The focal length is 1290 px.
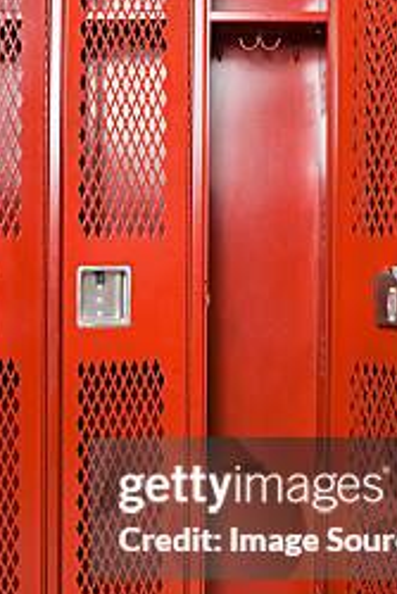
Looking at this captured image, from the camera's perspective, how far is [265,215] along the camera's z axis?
3.84 metres

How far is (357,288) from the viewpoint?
137 inches

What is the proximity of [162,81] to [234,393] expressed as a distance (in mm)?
977

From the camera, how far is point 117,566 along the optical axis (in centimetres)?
349

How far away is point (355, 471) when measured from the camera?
3.56 m

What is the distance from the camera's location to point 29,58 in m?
3.43

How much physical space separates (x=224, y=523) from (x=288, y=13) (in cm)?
151

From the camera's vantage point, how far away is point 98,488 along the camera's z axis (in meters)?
3.47

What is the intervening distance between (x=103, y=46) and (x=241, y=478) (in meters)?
1.33

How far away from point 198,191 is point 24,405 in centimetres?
74

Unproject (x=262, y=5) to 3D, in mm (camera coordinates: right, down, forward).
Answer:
(191, -868, 3810)

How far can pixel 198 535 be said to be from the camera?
3540 mm

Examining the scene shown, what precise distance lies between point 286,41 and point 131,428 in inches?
49.2

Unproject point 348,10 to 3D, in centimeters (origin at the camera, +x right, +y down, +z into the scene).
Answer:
(41, -78, 349)

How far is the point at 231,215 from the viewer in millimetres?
3841

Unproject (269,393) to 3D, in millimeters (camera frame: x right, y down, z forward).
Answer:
(214, 288, 3859)

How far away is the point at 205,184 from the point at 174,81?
0.29 metres

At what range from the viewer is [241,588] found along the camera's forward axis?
389 centimetres
